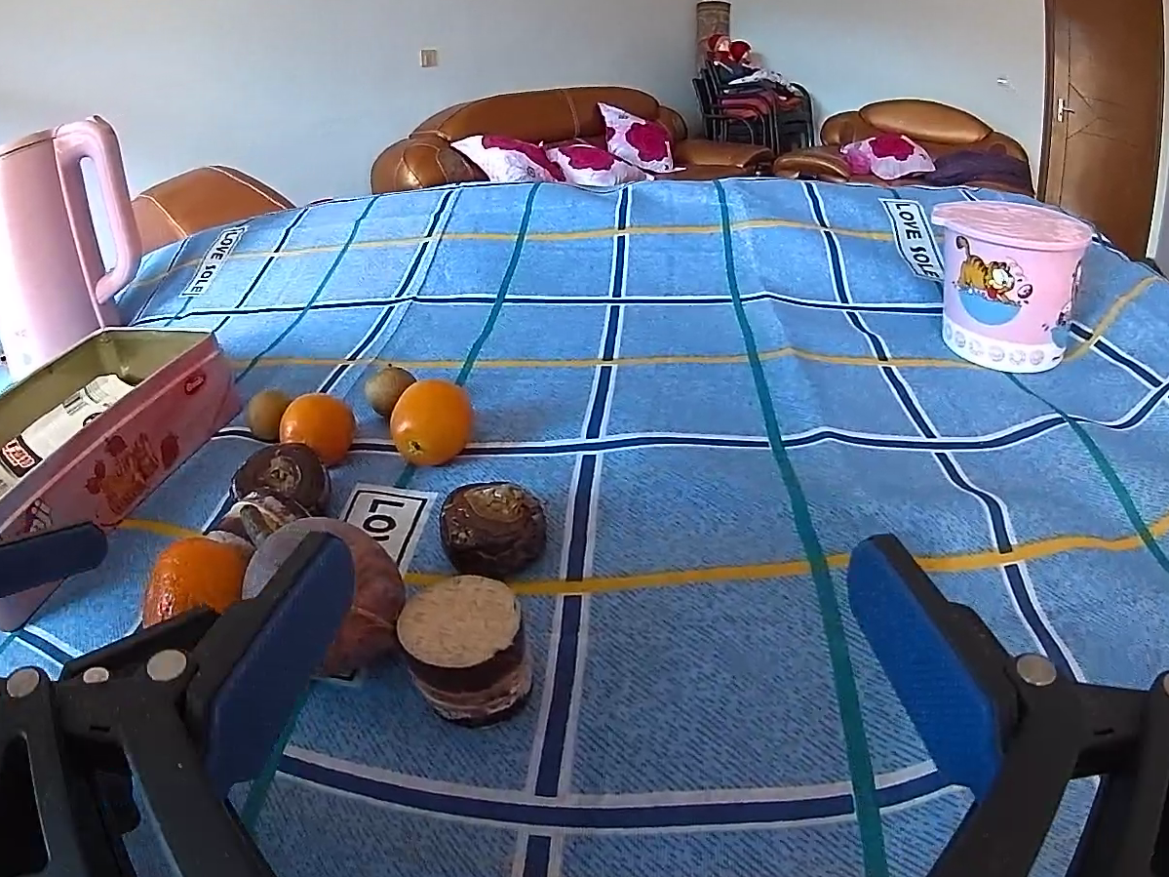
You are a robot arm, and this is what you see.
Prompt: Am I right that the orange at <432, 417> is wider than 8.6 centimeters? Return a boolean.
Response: False

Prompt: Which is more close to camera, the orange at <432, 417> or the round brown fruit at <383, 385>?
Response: orange

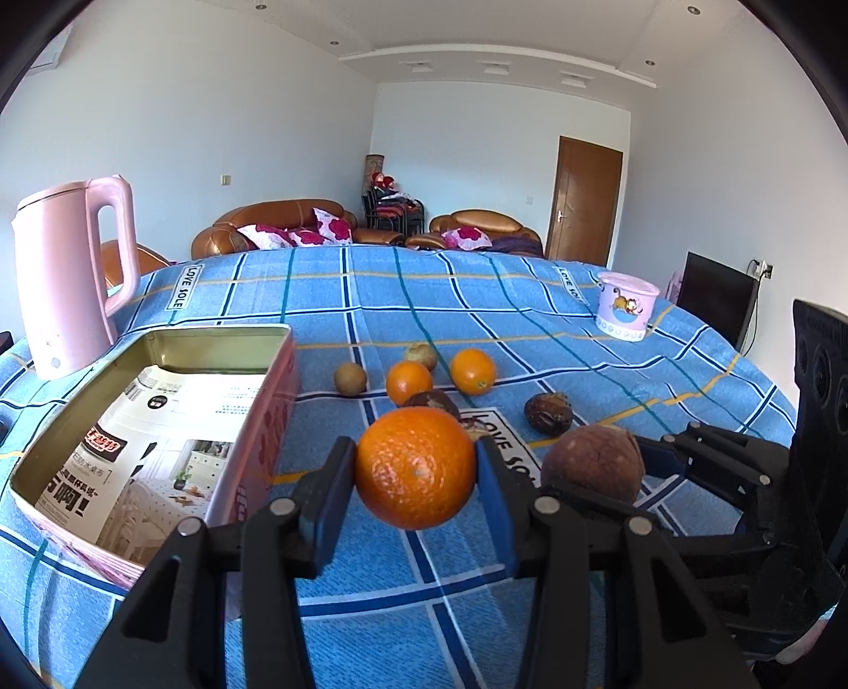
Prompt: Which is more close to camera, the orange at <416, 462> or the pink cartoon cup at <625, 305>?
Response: orange

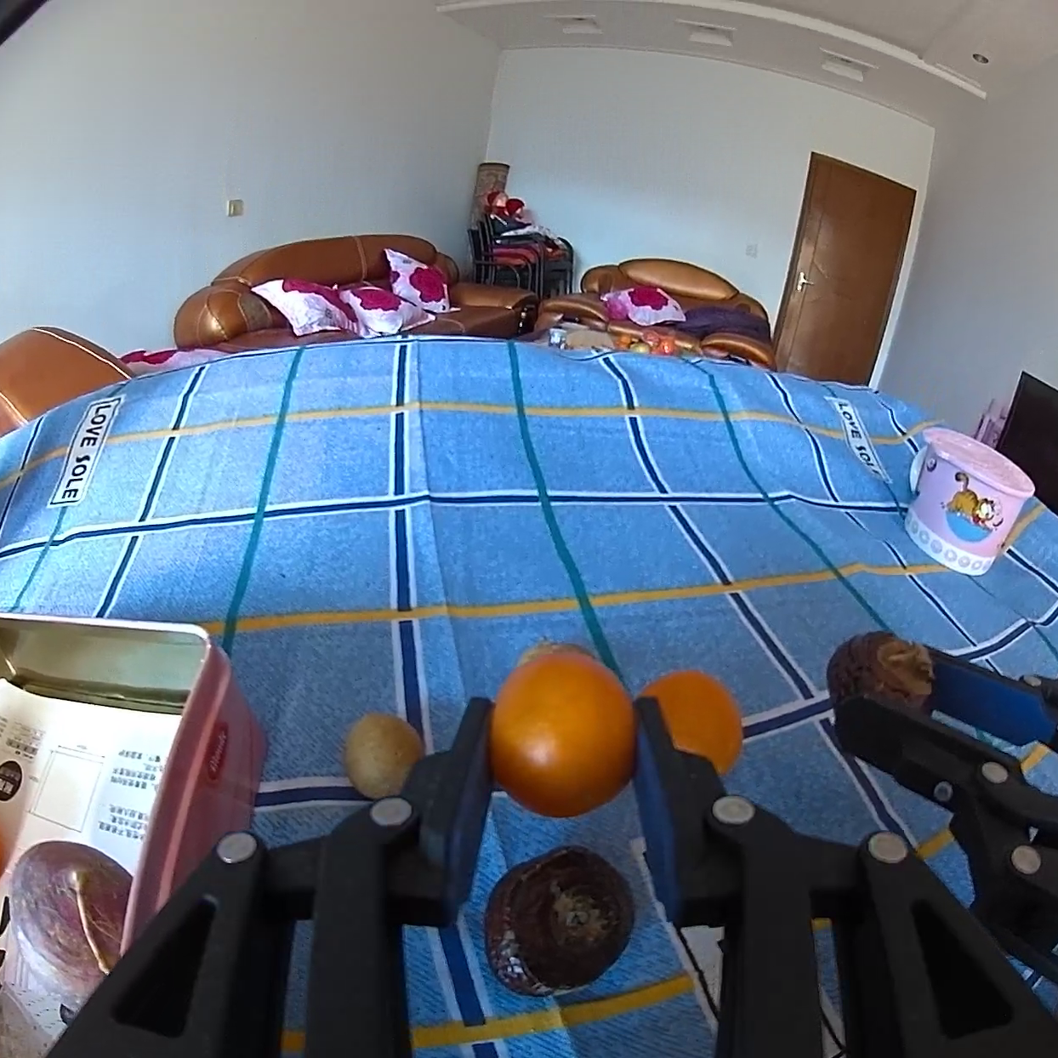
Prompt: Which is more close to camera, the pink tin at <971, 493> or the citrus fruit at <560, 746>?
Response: citrus fruit

